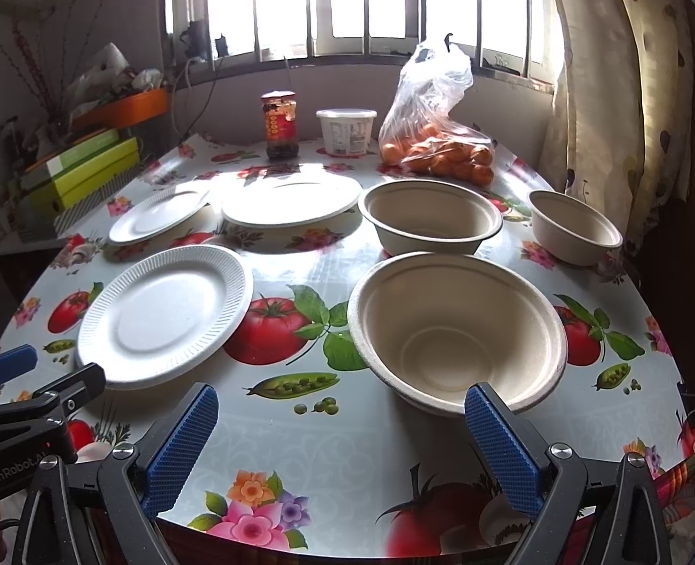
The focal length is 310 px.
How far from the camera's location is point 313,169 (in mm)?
499

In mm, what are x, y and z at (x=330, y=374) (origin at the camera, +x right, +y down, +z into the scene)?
(-11, 58, 187)

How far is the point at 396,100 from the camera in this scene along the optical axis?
466mm

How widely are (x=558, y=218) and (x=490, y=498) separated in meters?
0.341

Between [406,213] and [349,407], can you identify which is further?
[406,213]

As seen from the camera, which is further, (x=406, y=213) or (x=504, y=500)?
(x=406, y=213)

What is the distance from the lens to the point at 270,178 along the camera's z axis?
0.428 m

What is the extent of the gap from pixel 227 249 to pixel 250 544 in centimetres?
25.0

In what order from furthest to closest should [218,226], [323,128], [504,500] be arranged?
[323,128] → [218,226] → [504,500]

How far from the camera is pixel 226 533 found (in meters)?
0.104

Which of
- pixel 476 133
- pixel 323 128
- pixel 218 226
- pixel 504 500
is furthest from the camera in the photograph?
pixel 323 128

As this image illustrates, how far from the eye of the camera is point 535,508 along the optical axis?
0.168 ft

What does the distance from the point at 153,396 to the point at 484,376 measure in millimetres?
222

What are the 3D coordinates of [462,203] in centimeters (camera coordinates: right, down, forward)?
(11.8, -8.2, 29.4)

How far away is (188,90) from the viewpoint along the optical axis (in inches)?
25.47

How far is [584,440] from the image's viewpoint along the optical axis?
0.134 meters

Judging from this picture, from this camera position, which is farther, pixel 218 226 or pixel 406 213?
pixel 218 226

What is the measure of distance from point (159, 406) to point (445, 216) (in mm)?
306

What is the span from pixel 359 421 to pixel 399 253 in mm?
138

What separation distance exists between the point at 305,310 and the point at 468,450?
0.499 ft

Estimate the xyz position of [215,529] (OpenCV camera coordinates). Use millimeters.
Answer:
(-65, 121, 105)

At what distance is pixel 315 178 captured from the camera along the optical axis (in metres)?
0.430

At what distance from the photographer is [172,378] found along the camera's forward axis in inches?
6.59
